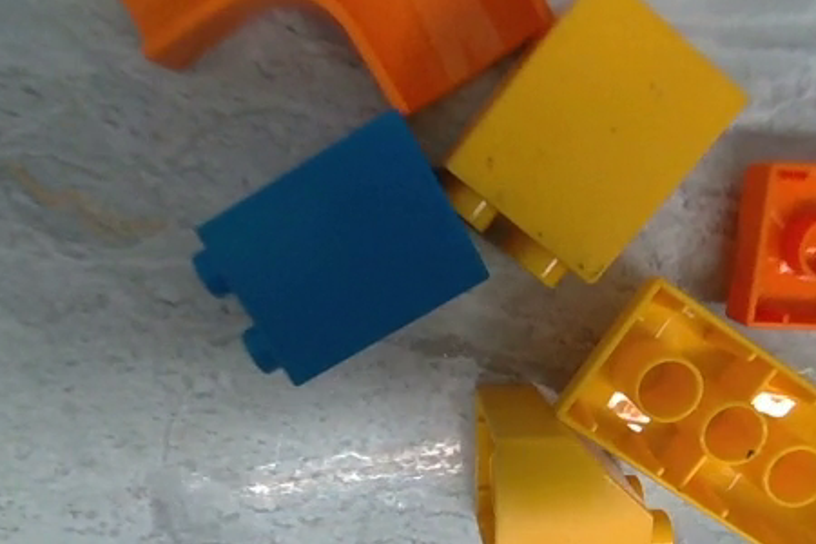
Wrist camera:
**Measuring horizontal pixel position from the image's left edge, is the yellow studded brick at pixel (731,427) farther from that edge than the yellow square brick at pixel (593,120)?**
yes

**Suppose a robot must pull the yellow studded brick at pixel (731,427), not push it, so it lines up with the image centre. Which side of the yellow studded brick at pixel (731,427) should the gripper hold, right or left?**
left

**Plotting raw top-origin pixel (x, y) centers on a standard y-up chart, which point sits nearer the chart's top, the blue brick at pixel (343,247) or the yellow sloped brick at pixel (555,494)?**
the yellow sloped brick

**If you kept only the pixel columns with index below width / 2, would the yellow sloped brick at pixel (555,494) still be visible?**
no

**When the wrist drifts right in the image from above the blue brick at pixel (343,247), is it going away from or toward the yellow square brick at pixel (593,120)?**
toward

**Which half, top or bottom, does the yellow sloped brick at pixel (555,494) occupy after the frame is given a three-quarter turn anticlockwise?**
bottom

